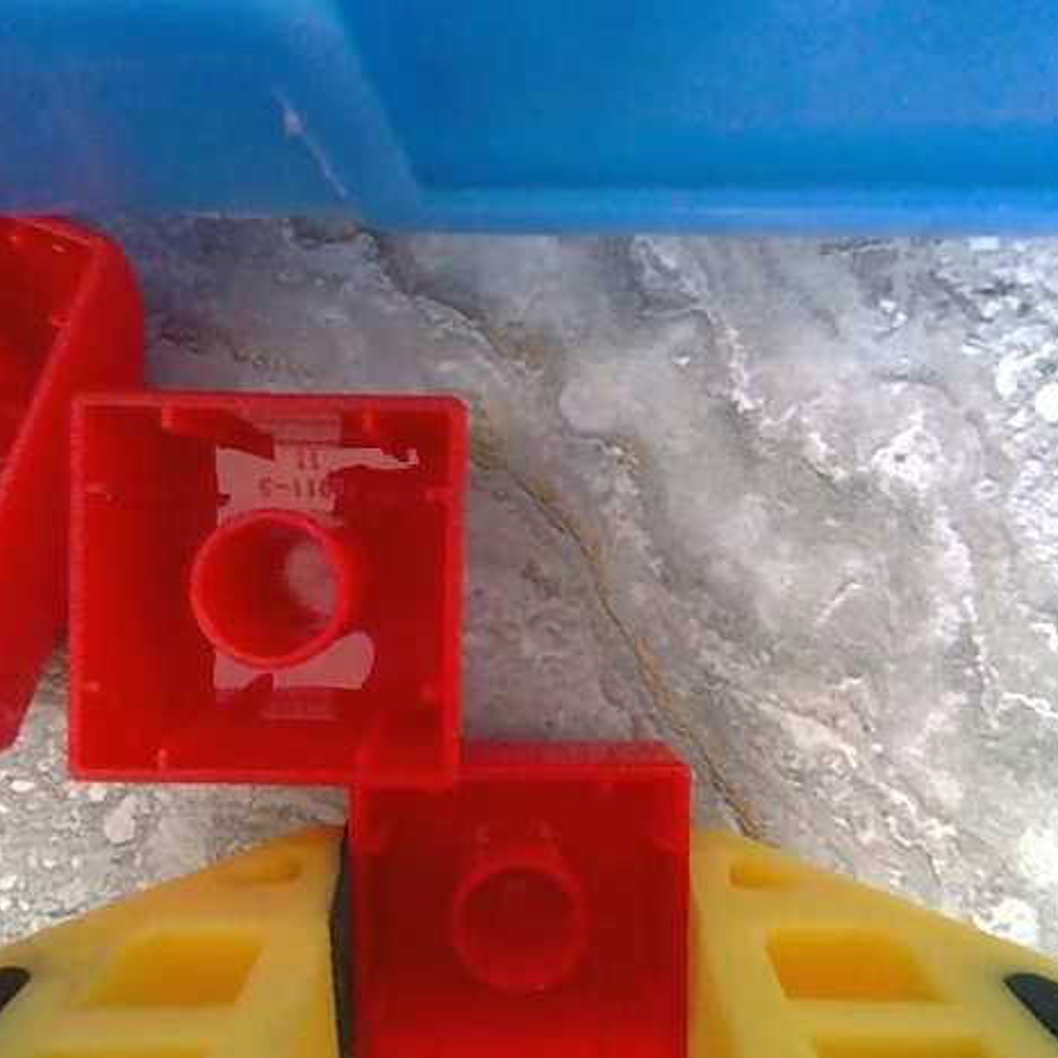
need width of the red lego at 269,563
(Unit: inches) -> I'd say 1.2 in.
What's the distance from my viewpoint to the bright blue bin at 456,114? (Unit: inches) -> 2.2 in or so.
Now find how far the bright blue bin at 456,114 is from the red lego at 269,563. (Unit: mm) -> Around 43 mm, point to point.
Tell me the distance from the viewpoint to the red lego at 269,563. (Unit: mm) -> Looks like 83 mm.
